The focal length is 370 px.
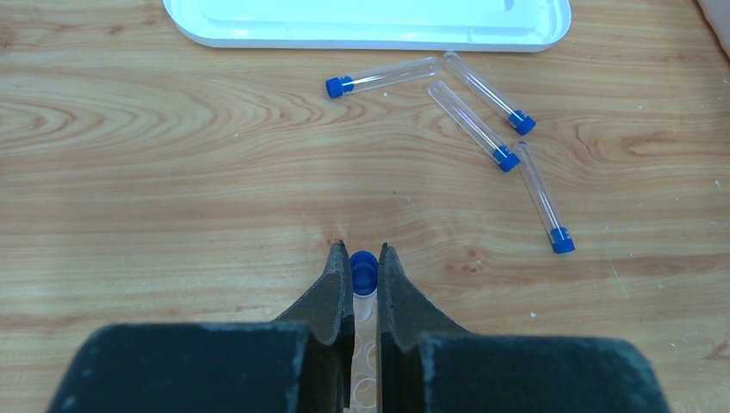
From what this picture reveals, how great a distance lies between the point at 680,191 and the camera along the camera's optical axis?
0.287 metres

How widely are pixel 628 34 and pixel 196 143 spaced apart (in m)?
0.356

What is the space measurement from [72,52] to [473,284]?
11.97 inches

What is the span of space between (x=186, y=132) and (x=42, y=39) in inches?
4.38

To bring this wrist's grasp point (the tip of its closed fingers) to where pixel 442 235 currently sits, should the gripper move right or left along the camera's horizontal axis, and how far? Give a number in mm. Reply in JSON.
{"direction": "right", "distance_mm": 49}

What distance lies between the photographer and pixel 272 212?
0.239 metres

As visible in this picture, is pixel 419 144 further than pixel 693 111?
No

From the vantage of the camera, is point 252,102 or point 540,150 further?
point 540,150

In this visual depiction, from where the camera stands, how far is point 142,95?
24.2 cm

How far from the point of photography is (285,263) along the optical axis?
23.3 centimetres

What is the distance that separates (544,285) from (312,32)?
0.784 ft

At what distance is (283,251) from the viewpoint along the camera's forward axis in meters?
0.235

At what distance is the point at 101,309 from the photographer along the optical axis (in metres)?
0.213

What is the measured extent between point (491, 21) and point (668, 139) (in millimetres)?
172

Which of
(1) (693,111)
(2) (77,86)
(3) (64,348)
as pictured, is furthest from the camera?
(1) (693,111)

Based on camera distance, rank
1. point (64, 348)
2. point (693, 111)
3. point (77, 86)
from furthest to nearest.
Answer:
point (693, 111) > point (77, 86) > point (64, 348)

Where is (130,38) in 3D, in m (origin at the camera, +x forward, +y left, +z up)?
(0.248, 0.163, 0.116)

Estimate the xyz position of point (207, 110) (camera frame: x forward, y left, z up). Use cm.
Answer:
(24.6, 10.9, 6.6)

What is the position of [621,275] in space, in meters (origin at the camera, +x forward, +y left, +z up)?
(0.265, -0.180, -0.047)

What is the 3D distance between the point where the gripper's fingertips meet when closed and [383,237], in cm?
9.7

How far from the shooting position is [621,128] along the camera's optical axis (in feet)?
0.957

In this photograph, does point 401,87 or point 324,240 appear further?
point 401,87

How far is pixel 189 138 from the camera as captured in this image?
240 mm

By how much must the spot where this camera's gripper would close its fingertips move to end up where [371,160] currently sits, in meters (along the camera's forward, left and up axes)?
(0.106, -0.001, 0.051)

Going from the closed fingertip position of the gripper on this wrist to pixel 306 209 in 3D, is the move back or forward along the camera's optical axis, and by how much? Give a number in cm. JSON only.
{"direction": "forward", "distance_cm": 9.3}

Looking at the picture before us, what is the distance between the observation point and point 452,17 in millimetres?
282

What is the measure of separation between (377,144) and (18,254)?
0.224 m
